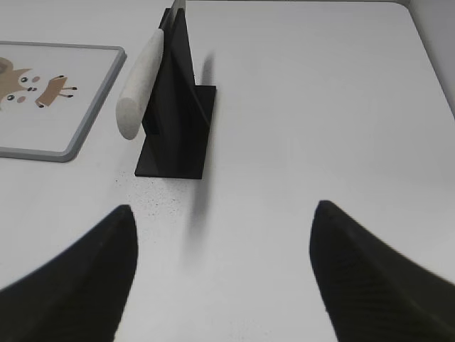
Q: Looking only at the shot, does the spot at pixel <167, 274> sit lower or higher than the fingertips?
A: Lower.
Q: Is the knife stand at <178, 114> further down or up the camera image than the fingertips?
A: Up.
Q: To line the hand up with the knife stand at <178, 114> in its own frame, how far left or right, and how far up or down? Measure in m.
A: 0.05m left and 0.04m down.
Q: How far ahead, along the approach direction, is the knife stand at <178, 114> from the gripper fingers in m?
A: 0.28m.
